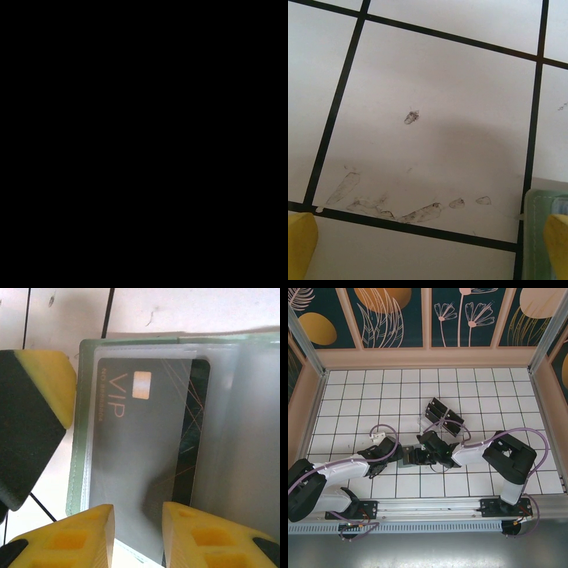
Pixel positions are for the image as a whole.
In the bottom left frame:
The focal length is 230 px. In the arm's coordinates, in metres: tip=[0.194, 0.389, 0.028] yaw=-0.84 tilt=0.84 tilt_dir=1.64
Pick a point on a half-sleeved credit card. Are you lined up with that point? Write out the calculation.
Half-sleeved credit card: at (195, 428)
Where the gripper would land, going straight down: (158, 507)
Offset right in the image: about 0.018 m
Offset up in the image: about 0.035 m
Image right, in the arm's axes = (cos(yaw), sin(yaw)) = (cos(-0.84), sin(-0.84)) = (0.667, -0.745)
Image up, in the arm's axes = (-sin(yaw), cos(yaw)) = (0.745, 0.667)
Move = offset right * image right + offset up * image up = 0.018 * (0.667, -0.745) + 0.035 * (0.745, 0.667) = (0.038, 0.010) m
New position = tip + move = (0.194, 0.389) + (0.038, 0.010) = (0.232, 0.399) m
Distance to move = sqrt(0.038^2 + 0.010^2) = 0.039 m
Lined up (within 0.02 m)? 0.039 >= 0.02, so no
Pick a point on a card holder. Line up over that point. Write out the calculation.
Card holder: at (76, 433)
Where the gripper would land, going straight down: (158, 507)
Offset right in the image: about -0.054 m
Offset up in the image: about 0.034 m
Image right, in the arm's axes = (cos(yaw), sin(yaw)) = (cos(-0.84), sin(-0.84)) = (0.667, -0.745)
Image up, in the arm's axes = (-sin(yaw), cos(yaw)) = (0.745, 0.667)
Move = offset right * image right + offset up * image up = -0.054 * (0.667, -0.745) + 0.034 * (0.745, 0.667) = (-0.011, 0.063) m
New position = tip + move = (0.194, 0.389) + (-0.011, 0.063) = (0.183, 0.452) m
Distance to move = sqrt((-0.011)^2 + 0.063^2) = 0.064 m
Lined up already (within 0.02 m)? 0.064 >= 0.02, so no
